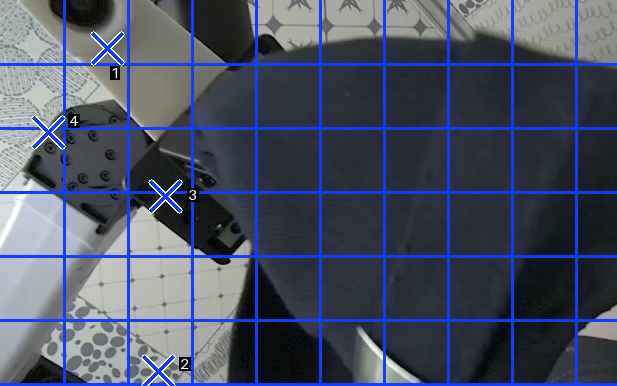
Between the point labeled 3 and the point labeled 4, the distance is thirteen centimetres.
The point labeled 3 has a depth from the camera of twenty-five centimetres.
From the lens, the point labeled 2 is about seventy-eight centimetres away.
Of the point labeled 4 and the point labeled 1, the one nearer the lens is the point labeled 1.
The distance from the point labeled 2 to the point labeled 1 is sixty-five centimetres.
